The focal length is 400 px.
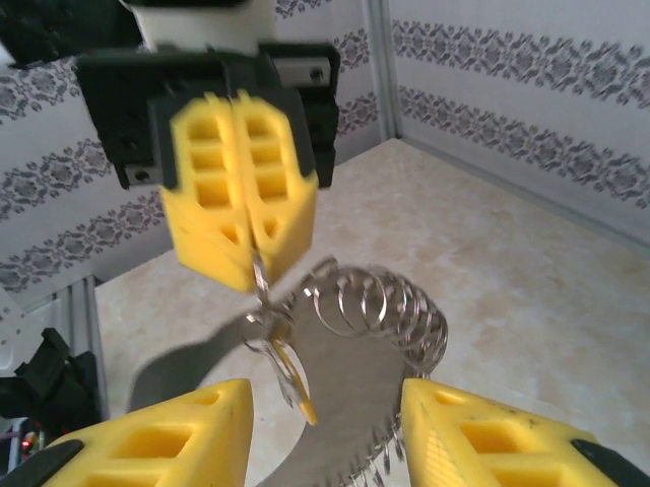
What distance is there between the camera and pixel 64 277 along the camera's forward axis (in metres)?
0.761

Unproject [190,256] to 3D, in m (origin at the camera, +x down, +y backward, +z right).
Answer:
(0.003, -0.134, -0.045)

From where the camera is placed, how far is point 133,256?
809 mm

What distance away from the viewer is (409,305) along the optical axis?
137 millimetres

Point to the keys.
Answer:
[303, 405]

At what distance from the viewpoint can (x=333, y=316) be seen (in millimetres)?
130

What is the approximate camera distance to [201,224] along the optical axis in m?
0.120

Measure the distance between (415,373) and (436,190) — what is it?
64.5 cm

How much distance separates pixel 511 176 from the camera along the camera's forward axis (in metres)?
0.722

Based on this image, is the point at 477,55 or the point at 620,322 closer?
the point at 620,322

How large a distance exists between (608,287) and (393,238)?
0.996ft

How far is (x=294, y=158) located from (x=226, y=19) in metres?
0.061

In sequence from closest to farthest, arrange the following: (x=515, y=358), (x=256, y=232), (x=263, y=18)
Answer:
1. (x=256, y=232)
2. (x=263, y=18)
3. (x=515, y=358)

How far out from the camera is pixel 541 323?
490 mm

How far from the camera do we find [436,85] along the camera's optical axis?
2.563 feet

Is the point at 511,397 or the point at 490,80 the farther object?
the point at 490,80

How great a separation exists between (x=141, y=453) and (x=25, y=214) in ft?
2.557

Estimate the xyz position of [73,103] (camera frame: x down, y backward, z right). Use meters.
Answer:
(-0.232, -0.636, -0.405)
